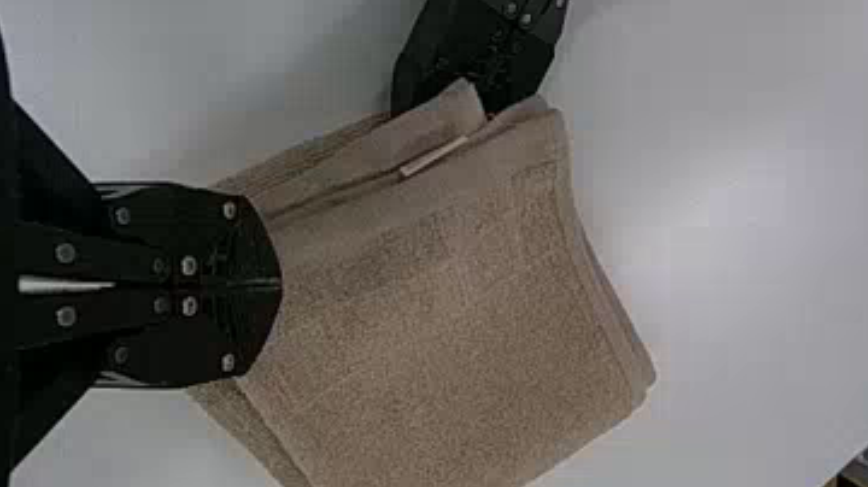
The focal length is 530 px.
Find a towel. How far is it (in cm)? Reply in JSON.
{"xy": [454, 362], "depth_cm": 25.0}
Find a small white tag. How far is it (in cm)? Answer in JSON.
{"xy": [415, 167], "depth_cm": 20.7}
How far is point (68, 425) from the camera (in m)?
0.227
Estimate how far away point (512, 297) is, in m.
0.249
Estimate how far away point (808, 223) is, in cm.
35.2
